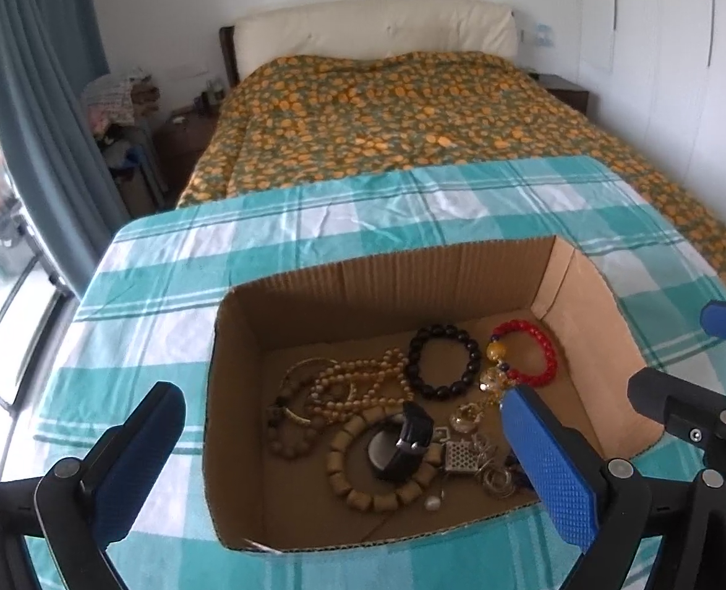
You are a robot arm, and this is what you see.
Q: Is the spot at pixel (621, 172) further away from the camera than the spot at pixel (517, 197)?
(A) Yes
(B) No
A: (A)
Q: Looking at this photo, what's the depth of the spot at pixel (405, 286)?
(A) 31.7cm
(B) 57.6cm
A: (A)
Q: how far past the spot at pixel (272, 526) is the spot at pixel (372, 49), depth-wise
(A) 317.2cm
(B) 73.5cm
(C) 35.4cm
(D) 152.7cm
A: (D)
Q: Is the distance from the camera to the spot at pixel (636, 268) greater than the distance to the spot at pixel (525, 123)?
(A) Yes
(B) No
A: (B)
